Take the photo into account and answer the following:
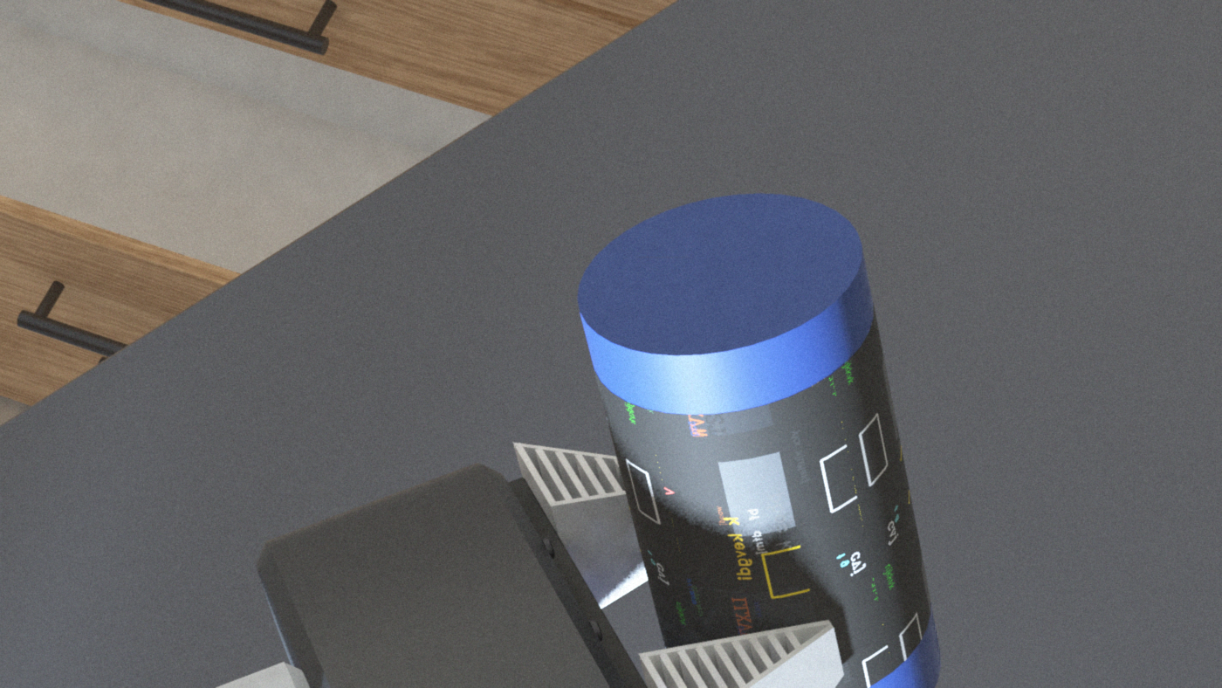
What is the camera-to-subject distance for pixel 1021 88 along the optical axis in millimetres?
1210

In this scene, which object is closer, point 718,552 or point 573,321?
point 718,552

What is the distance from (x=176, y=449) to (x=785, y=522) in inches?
20.29

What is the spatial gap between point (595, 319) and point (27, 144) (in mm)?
1430

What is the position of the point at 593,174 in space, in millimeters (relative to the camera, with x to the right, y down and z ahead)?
(-7, -65, 1193)

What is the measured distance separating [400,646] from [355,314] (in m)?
0.500

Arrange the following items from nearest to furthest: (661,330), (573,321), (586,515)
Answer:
(661,330)
(586,515)
(573,321)

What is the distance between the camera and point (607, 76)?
4.000 feet

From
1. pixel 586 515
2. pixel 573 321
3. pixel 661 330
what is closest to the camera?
pixel 661 330

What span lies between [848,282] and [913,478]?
48.1 cm

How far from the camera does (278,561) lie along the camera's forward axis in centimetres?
70.5

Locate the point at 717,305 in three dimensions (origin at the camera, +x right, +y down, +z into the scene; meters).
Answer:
(0.022, -0.008, 0.645)

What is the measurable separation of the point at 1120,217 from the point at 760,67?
15.4 centimetres

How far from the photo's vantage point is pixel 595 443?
112.7 cm

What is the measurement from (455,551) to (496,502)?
0.018m

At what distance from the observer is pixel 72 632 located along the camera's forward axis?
3.581 ft

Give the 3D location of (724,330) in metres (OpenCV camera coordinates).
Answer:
(0.023, -0.003, 0.637)

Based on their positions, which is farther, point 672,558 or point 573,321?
point 573,321

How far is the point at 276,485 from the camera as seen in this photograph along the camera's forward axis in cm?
112.2

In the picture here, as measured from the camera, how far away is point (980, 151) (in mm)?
1194

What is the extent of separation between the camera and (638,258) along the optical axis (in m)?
0.667

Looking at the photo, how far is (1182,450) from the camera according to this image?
111.8 cm
